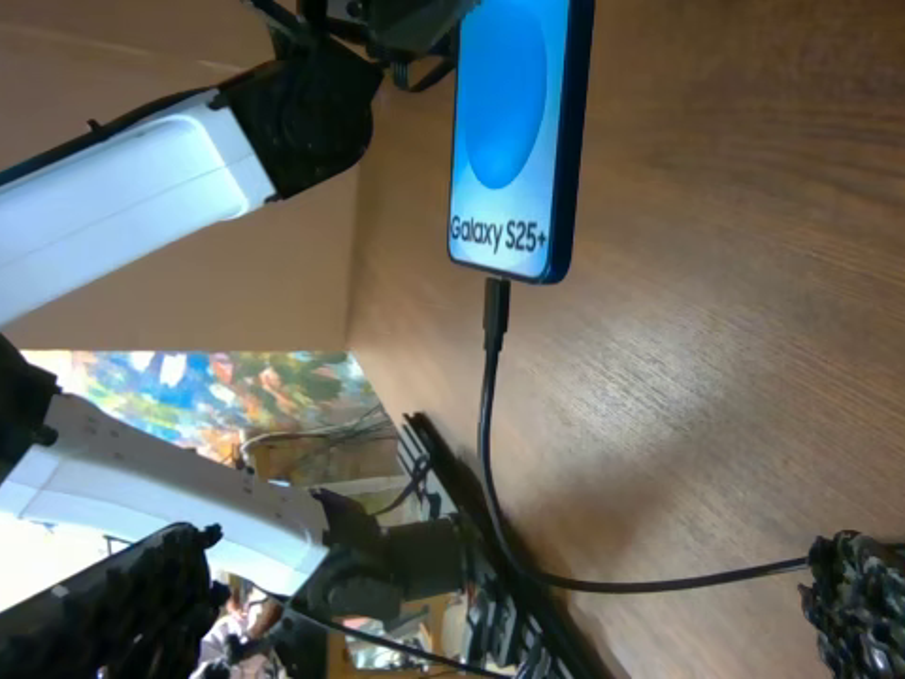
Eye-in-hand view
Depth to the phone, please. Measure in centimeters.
17.6
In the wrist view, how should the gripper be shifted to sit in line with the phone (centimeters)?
right: 0.5 and up: 7.7
